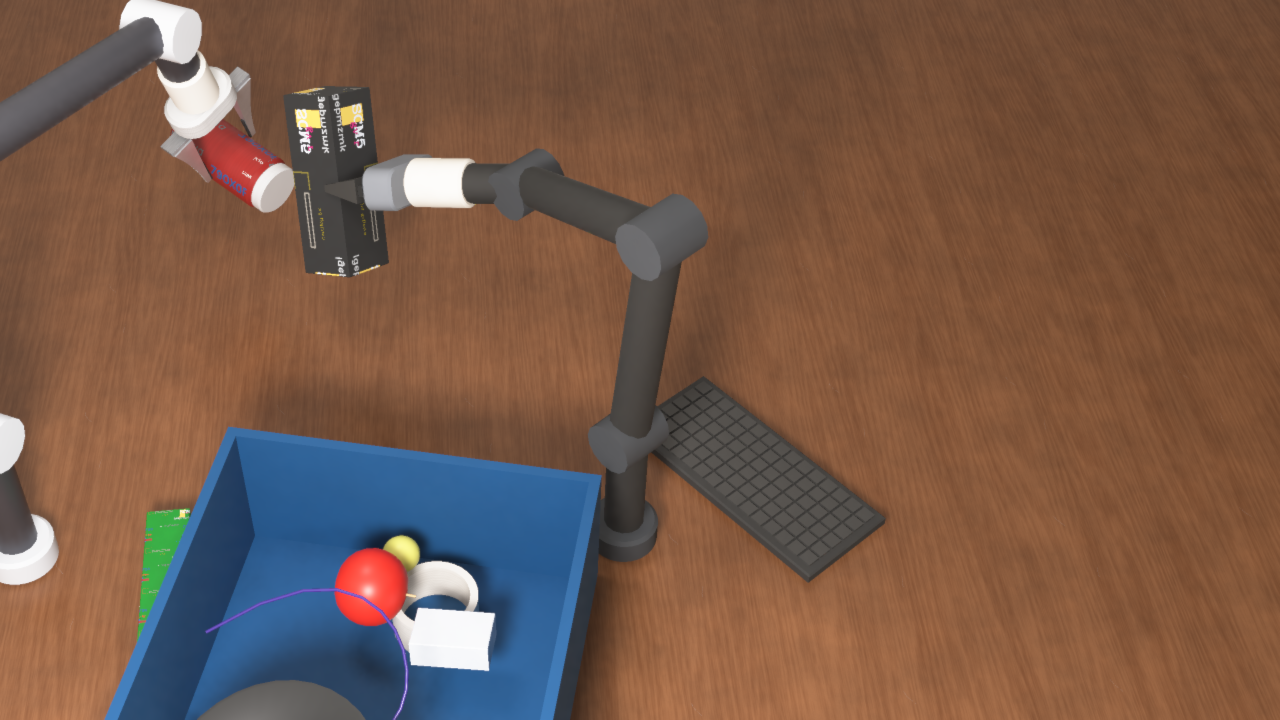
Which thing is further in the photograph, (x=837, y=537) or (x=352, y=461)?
(x=837, y=537)

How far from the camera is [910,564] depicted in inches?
73.72

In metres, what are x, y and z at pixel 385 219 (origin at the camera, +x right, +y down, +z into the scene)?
(-0.348, -0.192, 2.254)

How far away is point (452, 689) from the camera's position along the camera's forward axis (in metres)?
1.726

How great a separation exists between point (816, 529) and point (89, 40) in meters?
1.398

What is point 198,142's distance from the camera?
6.603ft

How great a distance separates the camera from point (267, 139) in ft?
7.763

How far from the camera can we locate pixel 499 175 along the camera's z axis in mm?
1810

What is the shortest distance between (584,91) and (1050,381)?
2.750 ft

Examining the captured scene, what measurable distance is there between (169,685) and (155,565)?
0.630ft

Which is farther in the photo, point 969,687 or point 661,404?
point 661,404

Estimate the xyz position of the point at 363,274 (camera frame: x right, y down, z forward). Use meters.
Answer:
(-0.364, -0.113, 2.174)

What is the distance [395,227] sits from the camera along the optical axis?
7.359ft

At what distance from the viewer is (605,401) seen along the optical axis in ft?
6.663

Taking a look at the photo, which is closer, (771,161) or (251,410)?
(251,410)

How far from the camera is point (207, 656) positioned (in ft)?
5.699

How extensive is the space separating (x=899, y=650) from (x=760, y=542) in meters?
0.202

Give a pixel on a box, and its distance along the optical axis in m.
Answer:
(330, 158), 1.884 m

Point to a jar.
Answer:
[245, 167]
